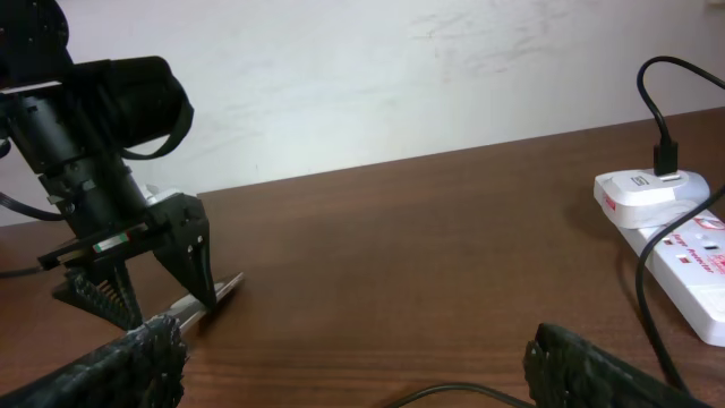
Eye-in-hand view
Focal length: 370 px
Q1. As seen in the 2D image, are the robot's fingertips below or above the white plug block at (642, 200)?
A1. Below.

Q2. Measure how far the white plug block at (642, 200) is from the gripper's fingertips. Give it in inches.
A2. 12.4 inches.

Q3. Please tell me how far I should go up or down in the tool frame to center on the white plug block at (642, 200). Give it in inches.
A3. 2.0 inches down.

